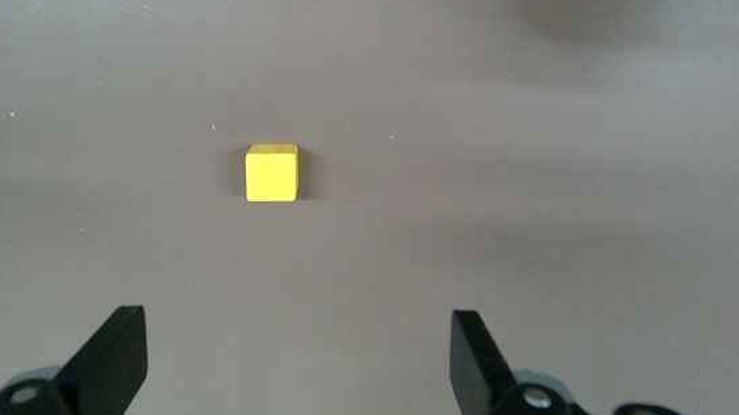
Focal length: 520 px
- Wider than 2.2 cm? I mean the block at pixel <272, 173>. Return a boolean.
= True
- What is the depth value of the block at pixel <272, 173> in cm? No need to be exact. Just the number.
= 52
